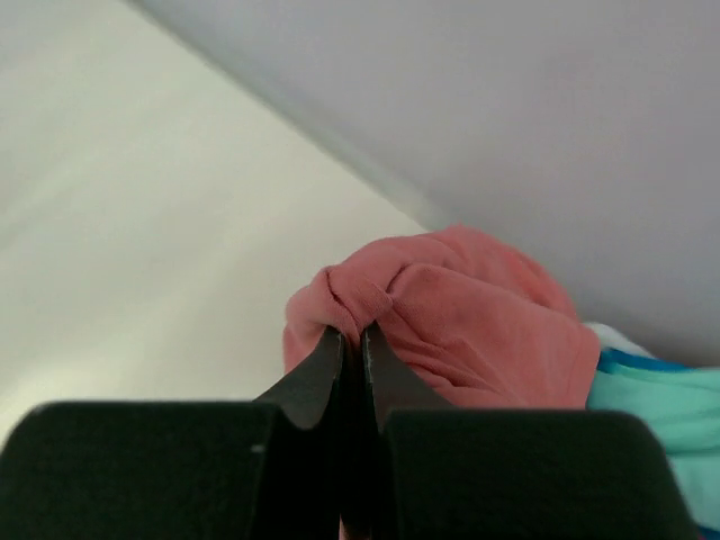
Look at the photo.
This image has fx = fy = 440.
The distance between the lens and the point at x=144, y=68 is 57.0 cm.
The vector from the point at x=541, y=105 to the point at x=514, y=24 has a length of 7.3 cm.
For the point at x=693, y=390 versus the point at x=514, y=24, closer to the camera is the point at x=514, y=24.
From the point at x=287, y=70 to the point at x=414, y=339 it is 49.0 cm.
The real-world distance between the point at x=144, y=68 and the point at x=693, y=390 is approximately 73.2 cm.
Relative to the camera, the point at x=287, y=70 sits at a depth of 55.0 cm.
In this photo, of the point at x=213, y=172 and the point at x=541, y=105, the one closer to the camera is the point at x=541, y=105.
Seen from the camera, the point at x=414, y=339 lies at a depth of 16.1 cm.
